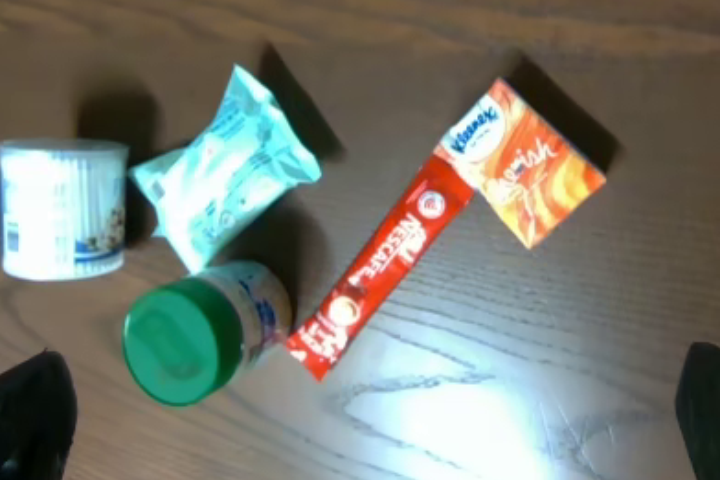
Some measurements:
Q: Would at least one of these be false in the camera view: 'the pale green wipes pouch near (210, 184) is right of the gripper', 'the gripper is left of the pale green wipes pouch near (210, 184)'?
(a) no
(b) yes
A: (b) yes
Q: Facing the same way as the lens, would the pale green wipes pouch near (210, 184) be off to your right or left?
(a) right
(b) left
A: (b) left
